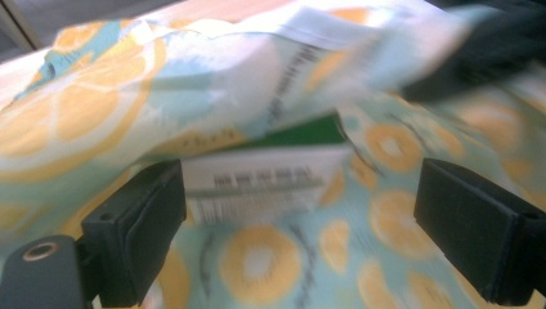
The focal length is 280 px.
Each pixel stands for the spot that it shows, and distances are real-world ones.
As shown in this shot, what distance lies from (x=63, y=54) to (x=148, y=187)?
185 mm

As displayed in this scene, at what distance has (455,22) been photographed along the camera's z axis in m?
0.10

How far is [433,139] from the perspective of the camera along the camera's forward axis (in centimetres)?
22.4

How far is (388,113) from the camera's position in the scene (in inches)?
9.29

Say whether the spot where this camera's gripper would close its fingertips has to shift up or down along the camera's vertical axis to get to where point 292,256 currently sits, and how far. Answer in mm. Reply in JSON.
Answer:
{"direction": "down", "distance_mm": 53}

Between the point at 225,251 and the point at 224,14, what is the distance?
0.941 feet

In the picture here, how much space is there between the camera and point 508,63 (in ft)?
0.35

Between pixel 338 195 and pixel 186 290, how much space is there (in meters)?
0.11

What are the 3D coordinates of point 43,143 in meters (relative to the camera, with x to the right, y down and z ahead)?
(-0.063, -0.003, 0.076)

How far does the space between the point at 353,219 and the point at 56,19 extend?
5.587 ft

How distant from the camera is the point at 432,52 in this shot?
0.10 meters

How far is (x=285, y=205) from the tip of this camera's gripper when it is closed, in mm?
61

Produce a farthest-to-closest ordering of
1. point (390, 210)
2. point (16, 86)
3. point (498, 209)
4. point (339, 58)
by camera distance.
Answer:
point (16, 86) > point (390, 210) > point (339, 58) > point (498, 209)

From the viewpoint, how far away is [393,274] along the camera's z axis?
164 millimetres

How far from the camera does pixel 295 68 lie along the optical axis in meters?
0.10

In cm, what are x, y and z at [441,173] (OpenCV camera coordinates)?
(4.9, 0.5, 8.1)

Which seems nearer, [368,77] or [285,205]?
[368,77]

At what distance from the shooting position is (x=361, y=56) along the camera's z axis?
102 mm

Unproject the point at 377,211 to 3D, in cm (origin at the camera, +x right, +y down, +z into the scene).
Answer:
(7.0, 3.8, 18.6)

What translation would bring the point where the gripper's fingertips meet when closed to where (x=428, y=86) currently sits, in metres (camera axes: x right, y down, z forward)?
(0.054, -0.035, 0.001)

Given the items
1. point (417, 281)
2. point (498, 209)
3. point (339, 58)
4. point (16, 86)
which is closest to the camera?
point (498, 209)

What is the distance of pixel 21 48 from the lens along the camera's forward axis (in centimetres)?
113.6

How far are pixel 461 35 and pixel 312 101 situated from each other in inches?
2.41

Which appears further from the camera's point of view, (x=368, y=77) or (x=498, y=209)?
(x=368, y=77)

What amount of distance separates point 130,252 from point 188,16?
13.19 inches

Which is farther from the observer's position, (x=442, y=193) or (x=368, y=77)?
(x=368, y=77)

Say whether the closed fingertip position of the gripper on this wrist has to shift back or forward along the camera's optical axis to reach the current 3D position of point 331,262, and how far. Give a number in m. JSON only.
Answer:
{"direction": "forward", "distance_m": 0.053}
